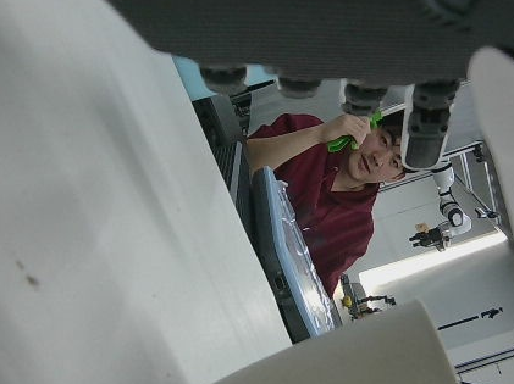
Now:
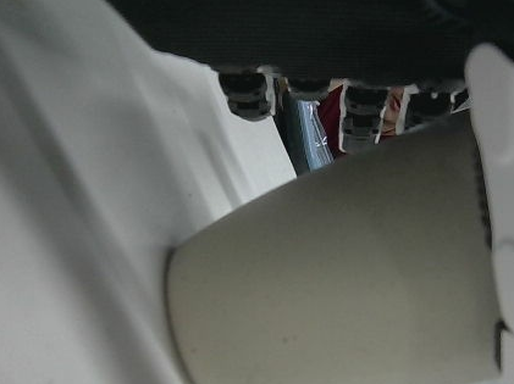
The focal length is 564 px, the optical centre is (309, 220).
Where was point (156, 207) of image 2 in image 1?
out of view
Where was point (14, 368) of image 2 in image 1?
out of view
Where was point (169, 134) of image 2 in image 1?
[149, 322]
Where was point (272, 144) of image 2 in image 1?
[242, 256]
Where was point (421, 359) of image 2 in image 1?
out of view
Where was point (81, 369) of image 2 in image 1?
out of view
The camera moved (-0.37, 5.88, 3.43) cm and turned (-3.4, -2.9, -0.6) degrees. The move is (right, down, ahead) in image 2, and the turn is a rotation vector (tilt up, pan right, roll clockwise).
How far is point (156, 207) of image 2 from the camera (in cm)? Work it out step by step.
Same point in image 1: out of view, so can't triangulate
Depth ≈ 17.4 cm
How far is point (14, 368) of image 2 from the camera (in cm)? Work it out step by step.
Same point in image 1: out of view, so can't triangulate
Depth ≈ 9.5 cm
